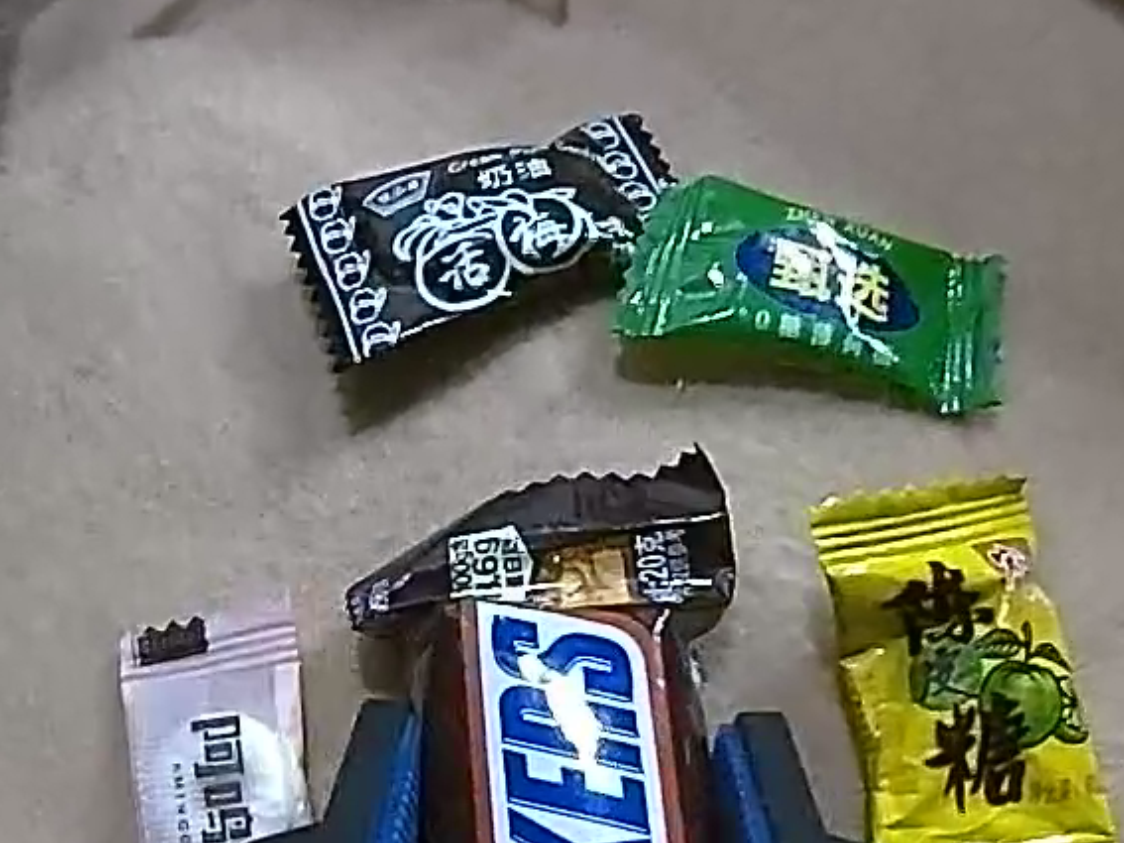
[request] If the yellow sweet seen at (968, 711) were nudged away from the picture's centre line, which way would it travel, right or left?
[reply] Right
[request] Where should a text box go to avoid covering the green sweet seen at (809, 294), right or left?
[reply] Left
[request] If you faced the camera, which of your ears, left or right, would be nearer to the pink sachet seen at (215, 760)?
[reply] Right
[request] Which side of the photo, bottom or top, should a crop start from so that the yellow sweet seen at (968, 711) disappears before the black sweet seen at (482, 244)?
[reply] Bottom
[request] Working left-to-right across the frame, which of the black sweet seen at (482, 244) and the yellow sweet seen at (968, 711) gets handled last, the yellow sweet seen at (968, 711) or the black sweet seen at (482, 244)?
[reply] The yellow sweet
